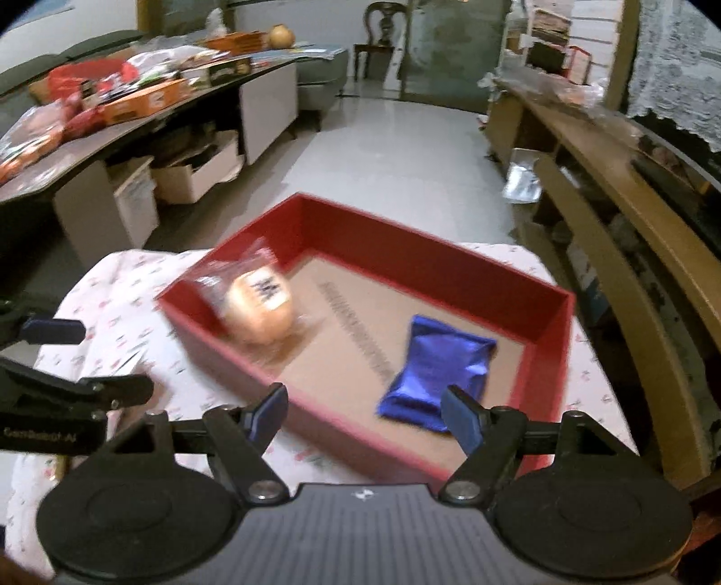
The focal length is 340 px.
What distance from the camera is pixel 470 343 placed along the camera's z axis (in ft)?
0.888

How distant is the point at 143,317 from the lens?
0.949 feet

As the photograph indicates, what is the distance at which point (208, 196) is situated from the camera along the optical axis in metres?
0.749

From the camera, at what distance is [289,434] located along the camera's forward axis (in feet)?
0.753

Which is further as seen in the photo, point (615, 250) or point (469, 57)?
point (469, 57)

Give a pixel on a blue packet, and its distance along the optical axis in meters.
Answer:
(435, 374), 0.247 meters

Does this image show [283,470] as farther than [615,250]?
No

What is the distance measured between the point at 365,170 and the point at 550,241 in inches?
28.51

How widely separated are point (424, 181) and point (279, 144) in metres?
0.676

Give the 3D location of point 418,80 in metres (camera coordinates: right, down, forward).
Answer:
(0.415, -1.737, 2.041)

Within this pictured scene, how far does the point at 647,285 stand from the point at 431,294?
31.3cm

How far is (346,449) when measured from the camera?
190mm

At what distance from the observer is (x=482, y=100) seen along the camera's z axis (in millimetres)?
1990

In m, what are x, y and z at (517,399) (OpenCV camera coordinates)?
(0.127, 0.070, 0.248)

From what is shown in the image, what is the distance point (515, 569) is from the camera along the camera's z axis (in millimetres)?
35

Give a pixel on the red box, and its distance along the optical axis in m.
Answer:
(547, 356), 0.234 m

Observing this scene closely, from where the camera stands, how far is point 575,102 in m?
0.693

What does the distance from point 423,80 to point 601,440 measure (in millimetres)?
2667

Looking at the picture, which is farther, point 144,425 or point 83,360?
point 83,360
